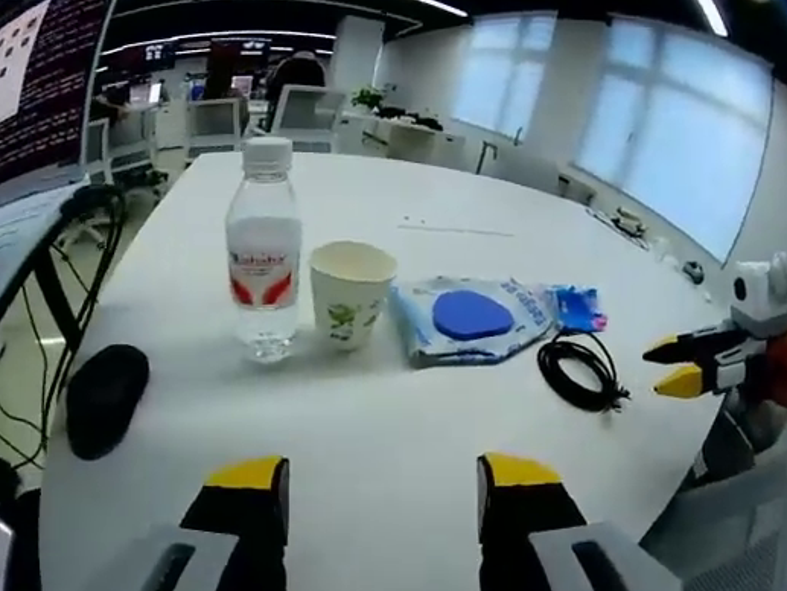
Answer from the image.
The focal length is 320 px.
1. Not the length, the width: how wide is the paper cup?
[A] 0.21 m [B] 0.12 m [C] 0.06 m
C
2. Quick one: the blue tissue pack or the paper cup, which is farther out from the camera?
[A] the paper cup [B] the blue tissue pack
B
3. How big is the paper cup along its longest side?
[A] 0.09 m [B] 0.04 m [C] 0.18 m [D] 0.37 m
A
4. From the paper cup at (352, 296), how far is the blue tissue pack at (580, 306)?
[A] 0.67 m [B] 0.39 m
B
